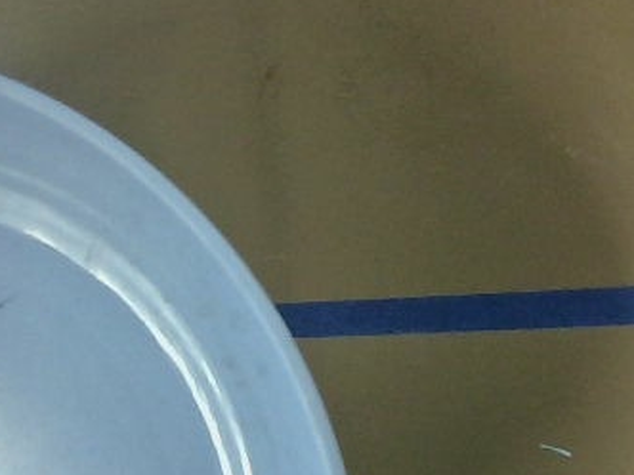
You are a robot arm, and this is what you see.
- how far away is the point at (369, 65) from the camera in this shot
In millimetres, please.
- Its depth is about 229 mm.
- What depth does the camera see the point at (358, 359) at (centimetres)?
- 23.9 cm, roughly.
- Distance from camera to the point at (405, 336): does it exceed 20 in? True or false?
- False.
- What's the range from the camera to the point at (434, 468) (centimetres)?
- The point at (434, 468) sits about 23.8 cm away.
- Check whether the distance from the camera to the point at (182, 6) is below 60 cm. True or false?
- True.
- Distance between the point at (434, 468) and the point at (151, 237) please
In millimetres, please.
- 115 mm or so.
